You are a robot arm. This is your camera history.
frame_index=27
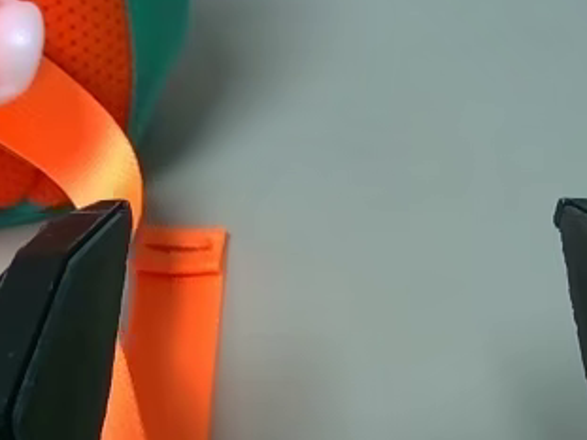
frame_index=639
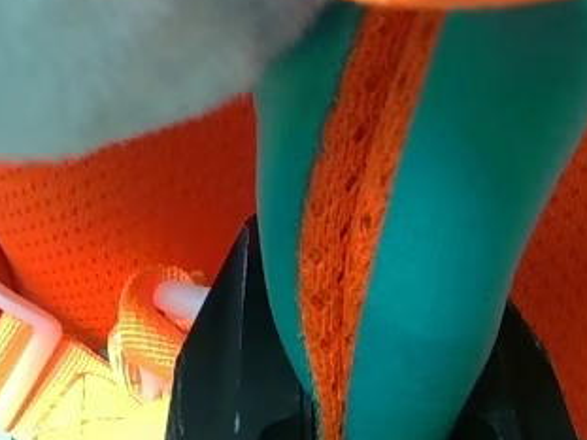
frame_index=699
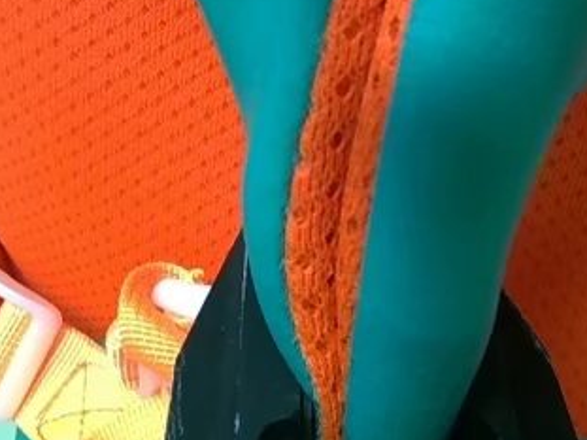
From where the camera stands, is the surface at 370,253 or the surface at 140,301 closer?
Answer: surface at 370,253
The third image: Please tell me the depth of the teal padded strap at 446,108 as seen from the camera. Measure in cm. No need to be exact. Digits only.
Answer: 6
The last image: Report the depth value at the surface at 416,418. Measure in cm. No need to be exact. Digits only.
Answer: 8
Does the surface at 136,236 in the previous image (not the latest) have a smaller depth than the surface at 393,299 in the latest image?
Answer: no
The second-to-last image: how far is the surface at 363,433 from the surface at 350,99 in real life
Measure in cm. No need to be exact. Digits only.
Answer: 4
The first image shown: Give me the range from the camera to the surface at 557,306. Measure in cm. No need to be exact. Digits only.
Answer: 19
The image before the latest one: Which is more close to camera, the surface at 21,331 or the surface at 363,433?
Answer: surface at 363,433
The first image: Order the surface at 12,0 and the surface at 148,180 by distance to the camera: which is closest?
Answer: surface at 12,0
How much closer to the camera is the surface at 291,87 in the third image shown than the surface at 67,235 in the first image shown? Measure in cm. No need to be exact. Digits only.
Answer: 4
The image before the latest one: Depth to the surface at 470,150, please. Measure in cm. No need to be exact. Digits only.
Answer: 6
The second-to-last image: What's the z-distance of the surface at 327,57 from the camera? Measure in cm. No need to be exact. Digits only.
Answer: 6
